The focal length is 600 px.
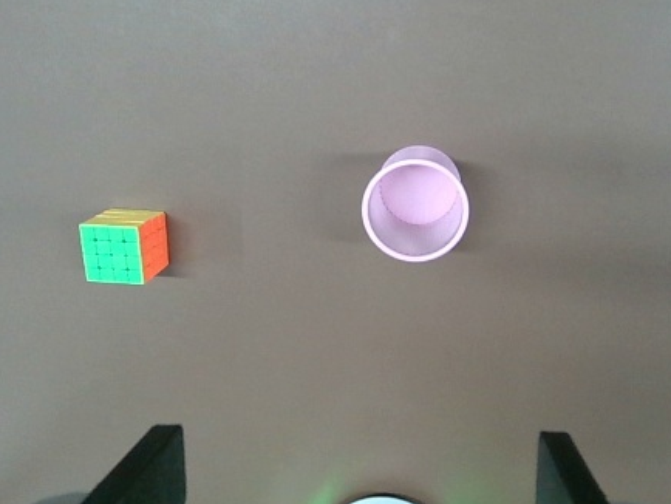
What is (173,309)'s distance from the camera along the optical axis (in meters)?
0.683

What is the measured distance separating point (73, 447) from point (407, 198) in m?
0.518

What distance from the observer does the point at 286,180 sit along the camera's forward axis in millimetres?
613

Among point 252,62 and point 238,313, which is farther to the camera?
point 238,313

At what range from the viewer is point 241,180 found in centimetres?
62.2

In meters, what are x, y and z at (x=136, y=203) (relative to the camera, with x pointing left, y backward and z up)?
(0.206, -0.650, 0.051)

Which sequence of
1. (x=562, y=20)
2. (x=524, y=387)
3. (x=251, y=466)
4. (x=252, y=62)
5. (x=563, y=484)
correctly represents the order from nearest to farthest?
(x=563, y=484)
(x=562, y=20)
(x=252, y=62)
(x=524, y=387)
(x=251, y=466)

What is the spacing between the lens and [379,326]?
0.645 m

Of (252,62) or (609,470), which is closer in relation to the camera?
(252,62)

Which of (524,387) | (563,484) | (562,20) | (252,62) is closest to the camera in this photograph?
(563,484)

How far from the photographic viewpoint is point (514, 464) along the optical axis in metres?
0.669

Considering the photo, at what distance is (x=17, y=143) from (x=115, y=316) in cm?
20.8

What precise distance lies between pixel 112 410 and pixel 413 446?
0.358 metres

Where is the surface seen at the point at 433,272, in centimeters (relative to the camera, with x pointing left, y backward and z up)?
(-10.2, -61.5, -2.2)

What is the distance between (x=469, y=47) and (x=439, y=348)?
310 millimetres

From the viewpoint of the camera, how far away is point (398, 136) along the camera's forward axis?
0.579 meters

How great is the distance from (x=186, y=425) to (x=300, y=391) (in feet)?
0.489

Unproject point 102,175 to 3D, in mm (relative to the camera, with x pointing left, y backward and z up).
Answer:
(240, -647, 80)

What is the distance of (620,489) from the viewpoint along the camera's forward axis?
655 millimetres

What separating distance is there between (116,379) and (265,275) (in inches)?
8.99

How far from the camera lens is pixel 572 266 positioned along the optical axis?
1.923 feet

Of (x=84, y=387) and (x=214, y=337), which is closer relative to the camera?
(x=214, y=337)

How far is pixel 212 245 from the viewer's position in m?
0.650
